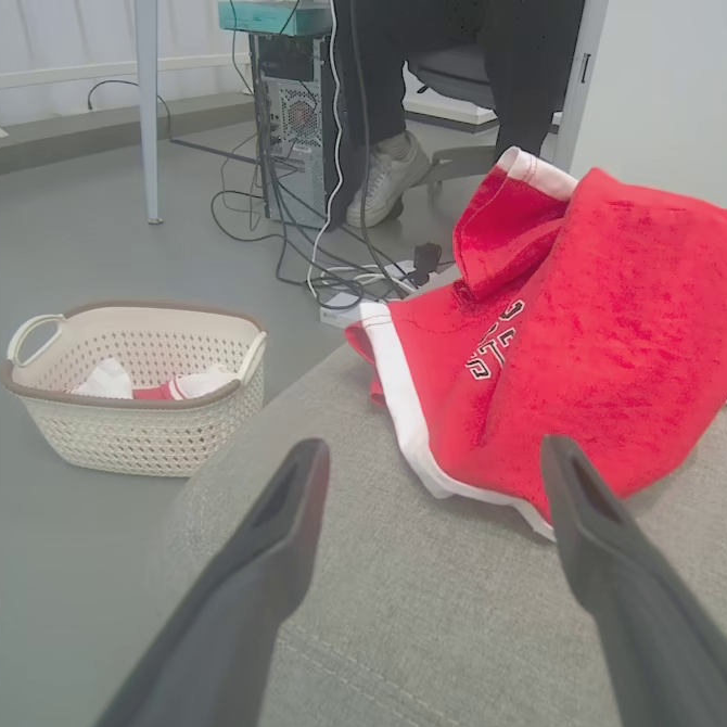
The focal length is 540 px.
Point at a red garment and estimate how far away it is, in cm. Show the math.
Pixel: (595, 338)
Edges: (426, 486), (697, 198)
Apparent size = √((697 - 426)² + (486 - 198)²) = 395 px
Actual size ≈ 18.8 cm
Distance = focal length × actual size / apparent size = 540 × 18.8 / 395 = 25.7 cm
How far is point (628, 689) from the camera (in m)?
0.066
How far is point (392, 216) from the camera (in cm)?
160.6
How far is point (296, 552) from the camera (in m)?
0.083
